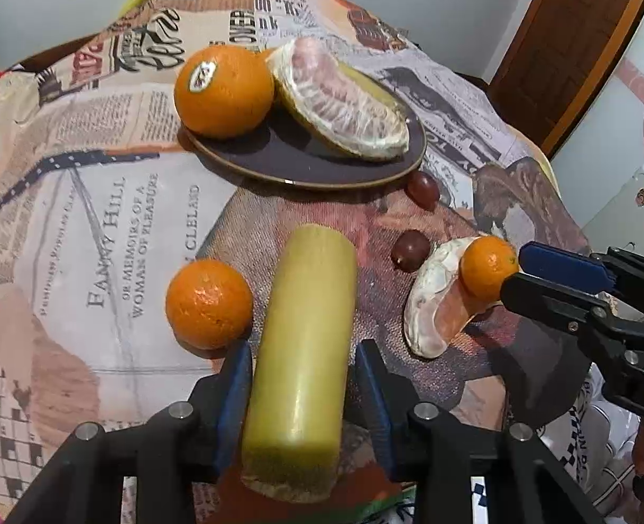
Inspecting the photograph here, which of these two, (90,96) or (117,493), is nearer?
(117,493)

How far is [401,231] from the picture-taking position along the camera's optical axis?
0.631ft

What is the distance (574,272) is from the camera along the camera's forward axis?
5.29 inches

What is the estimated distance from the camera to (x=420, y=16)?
1411mm

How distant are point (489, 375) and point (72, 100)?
0.36m

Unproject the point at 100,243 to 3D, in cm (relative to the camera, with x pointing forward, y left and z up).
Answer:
(14.1, 11.5, 1.0)

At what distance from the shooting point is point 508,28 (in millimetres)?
1525

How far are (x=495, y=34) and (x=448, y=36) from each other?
1.390 feet

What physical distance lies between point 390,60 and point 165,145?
345 millimetres

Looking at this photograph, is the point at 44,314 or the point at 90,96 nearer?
the point at 44,314

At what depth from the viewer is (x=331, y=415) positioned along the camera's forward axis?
0.10m

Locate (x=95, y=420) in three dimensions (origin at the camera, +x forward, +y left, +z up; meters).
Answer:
(0.097, 0.092, -0.065)

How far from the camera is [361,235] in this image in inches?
7.20

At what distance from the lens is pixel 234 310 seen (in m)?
0.12

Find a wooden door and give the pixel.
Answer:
(575, 32)

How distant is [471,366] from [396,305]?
0.168 feet

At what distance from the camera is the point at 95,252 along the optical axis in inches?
5.42

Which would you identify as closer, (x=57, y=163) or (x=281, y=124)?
(x=57, y=163)
